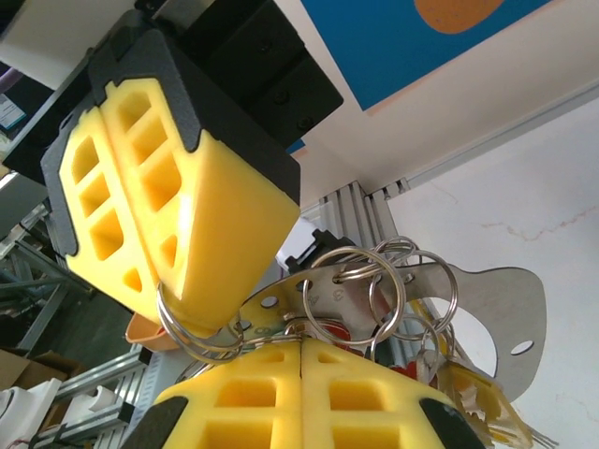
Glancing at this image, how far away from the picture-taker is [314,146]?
70.8 cm

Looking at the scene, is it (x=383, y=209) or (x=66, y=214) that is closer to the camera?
(x=66, y=214)

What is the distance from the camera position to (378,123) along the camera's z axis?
0.679 metres

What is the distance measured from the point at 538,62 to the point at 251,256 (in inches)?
28.94

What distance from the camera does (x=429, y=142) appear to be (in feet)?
2.323

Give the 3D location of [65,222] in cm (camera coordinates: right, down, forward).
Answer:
(-5.9, -0.1, 9.2)

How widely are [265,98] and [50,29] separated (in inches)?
2.64

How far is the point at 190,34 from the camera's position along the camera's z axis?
0.376ft

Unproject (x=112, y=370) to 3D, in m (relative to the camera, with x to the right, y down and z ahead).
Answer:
(-0.388, 0.308, 0.766)

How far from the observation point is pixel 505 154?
57.5 cm

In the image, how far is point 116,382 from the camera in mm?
771

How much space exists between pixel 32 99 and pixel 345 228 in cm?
66.0

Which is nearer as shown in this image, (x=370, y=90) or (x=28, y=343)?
(x=370, y=90)

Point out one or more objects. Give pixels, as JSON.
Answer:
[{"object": "flat metal tag", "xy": [477, 290]}]

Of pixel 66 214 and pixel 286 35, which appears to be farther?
pixel 286 35

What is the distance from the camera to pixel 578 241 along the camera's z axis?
0.421 meters

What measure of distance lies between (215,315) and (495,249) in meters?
0.484

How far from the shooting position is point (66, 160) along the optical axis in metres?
0.096
